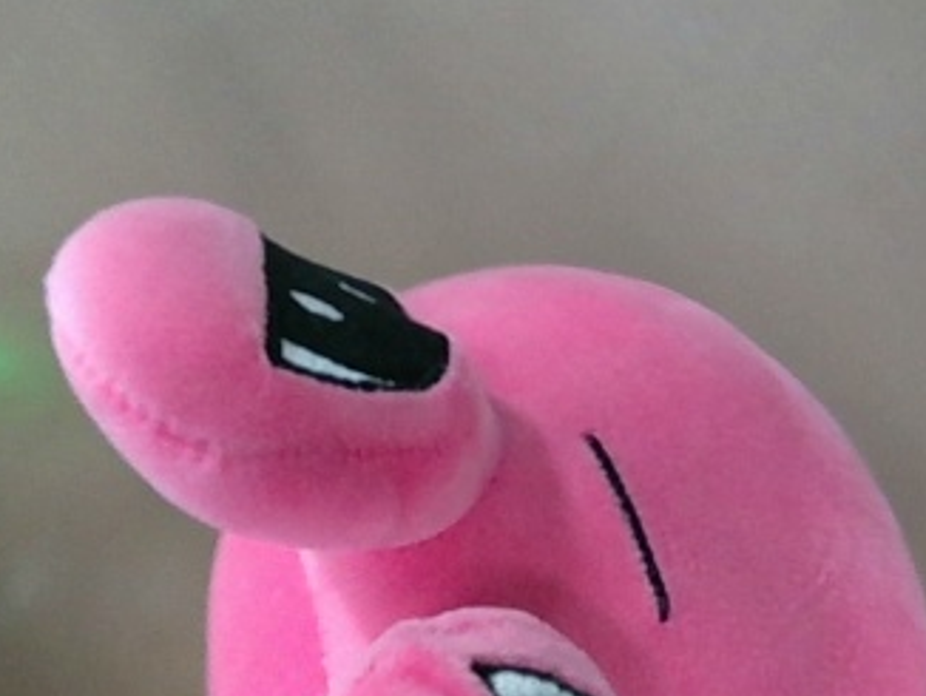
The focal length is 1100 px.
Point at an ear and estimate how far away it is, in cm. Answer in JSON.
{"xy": [262, 384], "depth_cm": 16.3}
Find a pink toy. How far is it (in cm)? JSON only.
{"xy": [535, 518], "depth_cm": 20.3}
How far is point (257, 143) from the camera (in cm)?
76.1
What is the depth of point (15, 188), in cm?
88.1
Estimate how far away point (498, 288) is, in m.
0.236
